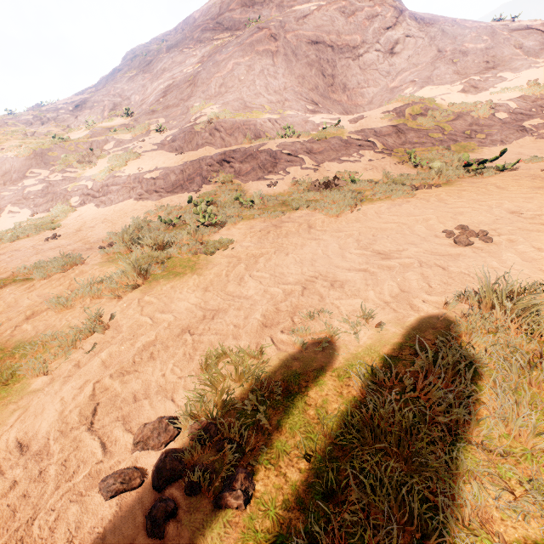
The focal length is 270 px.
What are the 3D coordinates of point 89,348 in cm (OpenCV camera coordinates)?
(-171, 72, 255)

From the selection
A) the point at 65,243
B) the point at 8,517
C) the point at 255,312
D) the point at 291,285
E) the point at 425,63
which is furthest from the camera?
the point at 425,63

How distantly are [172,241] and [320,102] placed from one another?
14.7 m

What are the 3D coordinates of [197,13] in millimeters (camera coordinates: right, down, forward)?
(-8784, -30569, 32125)

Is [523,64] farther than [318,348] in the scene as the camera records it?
Yes

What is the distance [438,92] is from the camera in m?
13.9

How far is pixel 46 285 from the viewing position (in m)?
4.43

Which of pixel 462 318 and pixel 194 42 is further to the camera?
pixel 194 42

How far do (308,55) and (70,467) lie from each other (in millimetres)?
21605

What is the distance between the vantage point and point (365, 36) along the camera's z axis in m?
17.5

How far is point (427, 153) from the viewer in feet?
33.3

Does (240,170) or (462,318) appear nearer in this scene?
(462,318)

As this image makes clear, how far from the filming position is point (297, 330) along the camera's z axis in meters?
2.33

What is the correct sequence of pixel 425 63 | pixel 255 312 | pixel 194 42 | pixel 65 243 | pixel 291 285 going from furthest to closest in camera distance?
pixel 194 42 > pixel 425 63 > pixel 65 243 > pixel 291 285 > pixel 255 312

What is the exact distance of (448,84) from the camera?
1481 cm

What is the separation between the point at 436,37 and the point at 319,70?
759 centimetres

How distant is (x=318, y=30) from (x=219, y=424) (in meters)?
23.0

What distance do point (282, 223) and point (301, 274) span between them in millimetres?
2628

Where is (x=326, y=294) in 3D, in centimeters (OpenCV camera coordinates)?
(57, 24, 284)

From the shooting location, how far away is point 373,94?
17.0 metres

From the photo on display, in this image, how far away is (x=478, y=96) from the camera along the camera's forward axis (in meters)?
13.2

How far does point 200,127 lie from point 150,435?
14.8 metres

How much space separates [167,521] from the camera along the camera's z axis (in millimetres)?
1180
